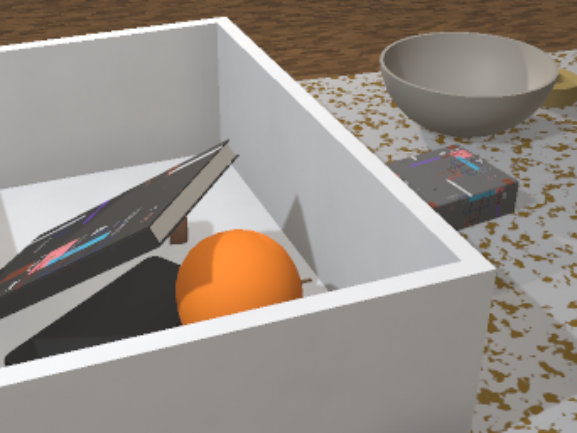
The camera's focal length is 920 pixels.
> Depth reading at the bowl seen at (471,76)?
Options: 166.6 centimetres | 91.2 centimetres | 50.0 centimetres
91.2 centimetres
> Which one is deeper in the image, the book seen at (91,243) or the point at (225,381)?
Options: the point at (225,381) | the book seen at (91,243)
the book seen at (91,243)
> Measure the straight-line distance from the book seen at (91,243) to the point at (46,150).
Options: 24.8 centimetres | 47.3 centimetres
24.8 centimetres
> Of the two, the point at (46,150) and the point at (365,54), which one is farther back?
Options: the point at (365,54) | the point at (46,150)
the point at (365,54)
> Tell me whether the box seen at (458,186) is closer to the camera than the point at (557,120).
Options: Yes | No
Yes
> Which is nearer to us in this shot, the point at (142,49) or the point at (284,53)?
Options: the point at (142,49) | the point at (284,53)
the point at (142,49)
